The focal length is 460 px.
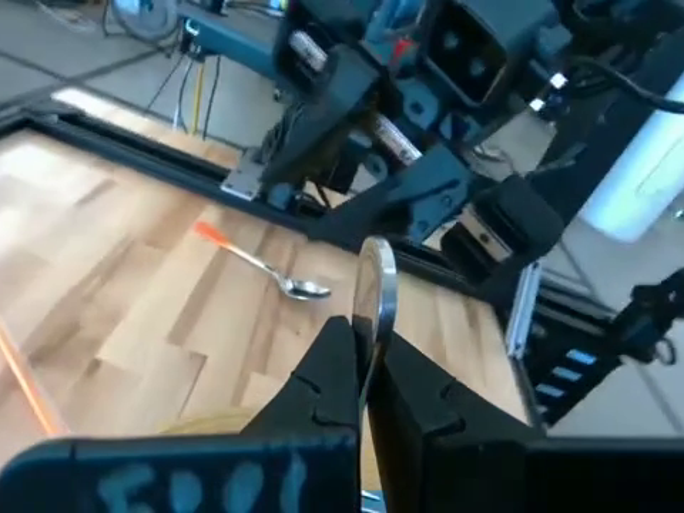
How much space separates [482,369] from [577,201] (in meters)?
0.26

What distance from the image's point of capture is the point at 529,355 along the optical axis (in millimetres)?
731

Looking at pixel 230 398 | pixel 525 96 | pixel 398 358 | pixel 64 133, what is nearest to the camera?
pixel 398 358

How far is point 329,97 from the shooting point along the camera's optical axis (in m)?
0.23

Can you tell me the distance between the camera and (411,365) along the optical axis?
0.08 m

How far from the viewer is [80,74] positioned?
281.5 centimetres

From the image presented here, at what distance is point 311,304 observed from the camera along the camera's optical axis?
21.53 inches

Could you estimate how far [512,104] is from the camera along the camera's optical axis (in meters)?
0.23

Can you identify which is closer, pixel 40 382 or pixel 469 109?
pixel 469 109

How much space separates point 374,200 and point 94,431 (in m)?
0.28

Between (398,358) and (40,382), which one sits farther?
(40,382)

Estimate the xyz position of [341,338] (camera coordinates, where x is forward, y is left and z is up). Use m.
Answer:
(0.094, 0.000, -0.017)

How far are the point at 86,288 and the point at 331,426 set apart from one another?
44.9 centimetres

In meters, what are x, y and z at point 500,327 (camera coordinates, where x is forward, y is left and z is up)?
(0.665, -0.225, -0.101)

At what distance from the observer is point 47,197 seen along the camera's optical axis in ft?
1.70

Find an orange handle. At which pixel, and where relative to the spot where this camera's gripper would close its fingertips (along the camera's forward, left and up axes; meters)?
(211,232), offset (0.473, 0.172, 0.050)

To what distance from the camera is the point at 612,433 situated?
184.3 cm

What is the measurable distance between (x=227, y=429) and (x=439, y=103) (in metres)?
0.29
